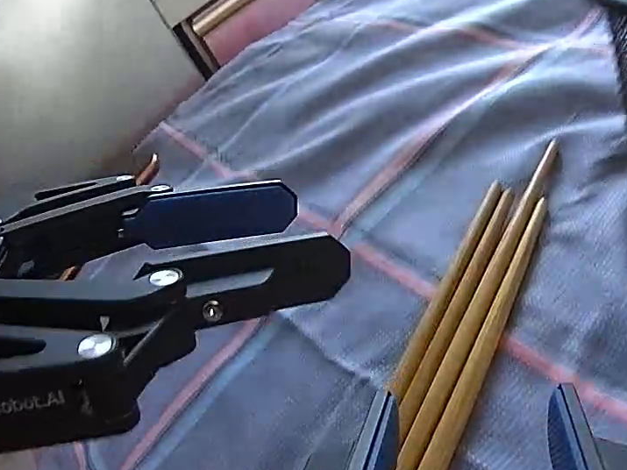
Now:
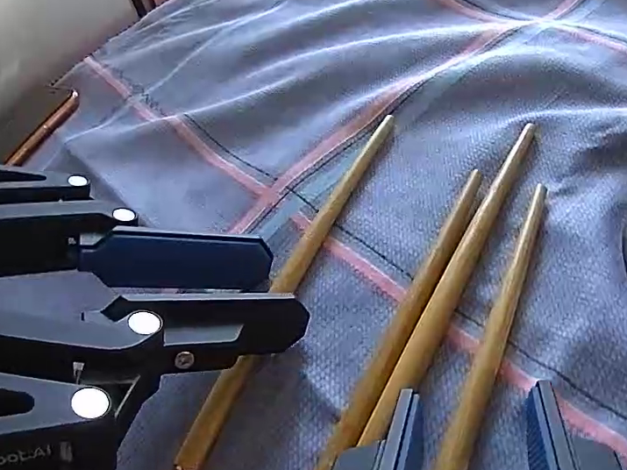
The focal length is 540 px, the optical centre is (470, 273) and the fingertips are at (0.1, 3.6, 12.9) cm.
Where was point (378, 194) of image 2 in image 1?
[426, 220]
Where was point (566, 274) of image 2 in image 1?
[586, 272]
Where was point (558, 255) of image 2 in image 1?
[579, 256]
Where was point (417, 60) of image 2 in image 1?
[452, 95]
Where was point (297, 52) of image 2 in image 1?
[348, 100]
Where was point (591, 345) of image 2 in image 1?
[605, 334]
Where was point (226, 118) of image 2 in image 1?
[291, 168]
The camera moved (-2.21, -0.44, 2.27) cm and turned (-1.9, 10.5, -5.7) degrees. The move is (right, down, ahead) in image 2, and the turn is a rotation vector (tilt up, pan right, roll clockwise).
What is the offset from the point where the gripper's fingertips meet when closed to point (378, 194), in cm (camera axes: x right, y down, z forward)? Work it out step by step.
Same point in image 1: (426, 220)
Lens distortion: small
Corrected for the turn = (426, 220) rotated by (1.9, -10.5, 5.7) degrees = (330, 191)
Parallax in x = 330 − 378 = -48 px
Pixels from centre = 330 − 470 = -140 px
Depth = (focal length × move right − pixels from centre × move ahead) ÷ parallax = (540 × (-2.21) − (-140) × 2.27) ÷ (-48) = (-1193.4 − (-317.8)) ÷ (-48) = -875.6 ÷ (-48) = 18.2 cm
Right of the camera = (x − centre x) × depth ÷ focal length = (378 − 470) × 18.2 ÷ 540 = -3.1 cm
Down from the camera = (y − centre y) × depth ÷ focal length = (194 − 273) × 18.2 ÷ 540 = -2.7 cm
From the fingertips = (right, down, depth) − fingertips = (-3.1, -2.7, 18.2) − (0.1, 3.6, 12.9) = (-3.2, -6.3, 5.3) cm
If I closed now, would that point be between the fingertips? no
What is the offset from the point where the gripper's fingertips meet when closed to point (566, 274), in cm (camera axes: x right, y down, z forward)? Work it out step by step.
Same point in image 1: (586, 272)
Lens distortion: small
Corrected for the turn = (586, 272) rotated by (1.9, -10.5, 5.7) degrees = (486, 261)
Parallax in x = 486 − 566 = -80 px
Pixels from centre = 486 − 470 = 16 px
Depth = (focal length × move right − pixels from centre × move ahead) ÷ parallax = (540 × (-2.21) − 16 × 2.27) ÷ (-80) = (-1193.4 − 36.32) ÷ (-80) = -1229.72 ÷ (-80) = 15.4 cm
Right of the camera = (x − centre x) × depth ÷ focal length = (566 − 470) × 15.4 ÷ 540 = 2.7 cm
Down from the camera = (y − centre y) × depth ÷ focal length = (274 − 273) × 15.4 ÷ 540 = 0.0 cm
From the fingertips = (right, down, depth) − fingertips = (2.7, 0.0, 15.4) − (0.1, 3.6, 12.9) = (2.6, -3.6, 2.5) cm
If I closed now, would that point be between the fingertips? no
